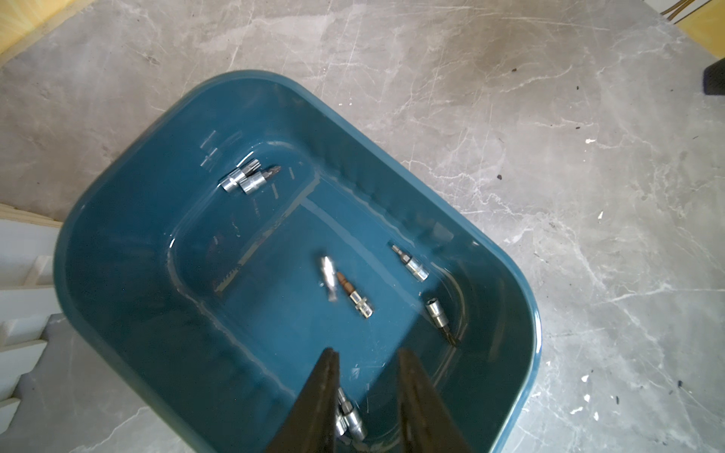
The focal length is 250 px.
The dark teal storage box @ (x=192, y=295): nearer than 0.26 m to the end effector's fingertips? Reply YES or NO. YES
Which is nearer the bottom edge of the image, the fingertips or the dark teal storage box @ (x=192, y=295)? the fingertips
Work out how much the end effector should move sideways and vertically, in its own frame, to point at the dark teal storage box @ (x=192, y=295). left by 0.124 m and down by 0.039 m
